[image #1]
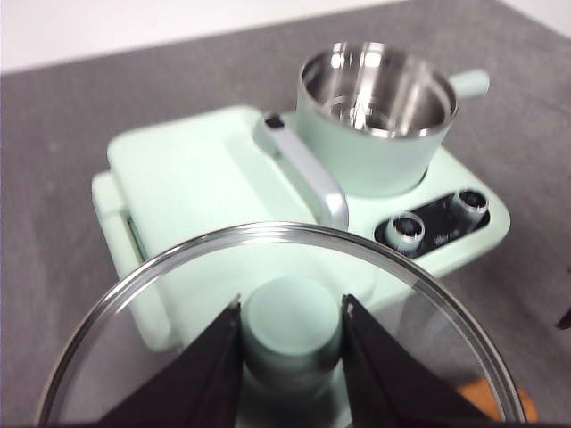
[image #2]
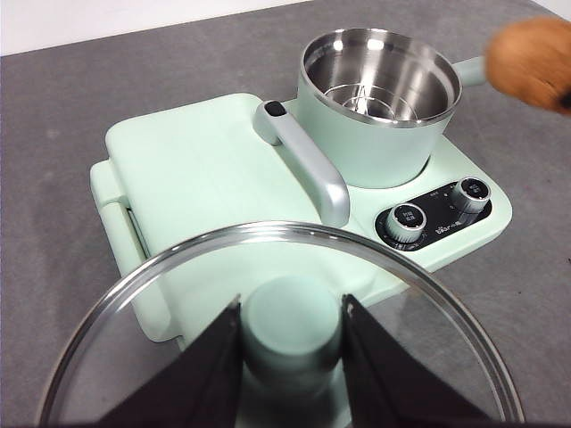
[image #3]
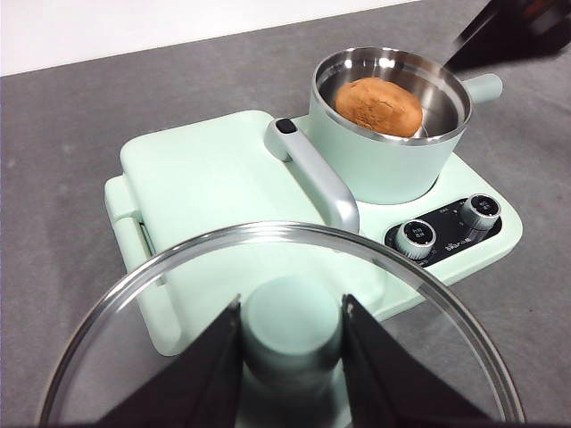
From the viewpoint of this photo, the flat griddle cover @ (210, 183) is 37.4 centimeters away.
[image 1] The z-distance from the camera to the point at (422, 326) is 17.4 centimeters.
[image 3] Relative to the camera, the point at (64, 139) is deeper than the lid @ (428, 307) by 34.6 centimeters.
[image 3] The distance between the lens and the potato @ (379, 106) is 39.9 centimeters.
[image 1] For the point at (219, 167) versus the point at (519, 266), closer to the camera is the point at (219, 167).
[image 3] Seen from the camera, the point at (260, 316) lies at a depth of 11.0 centimeters.
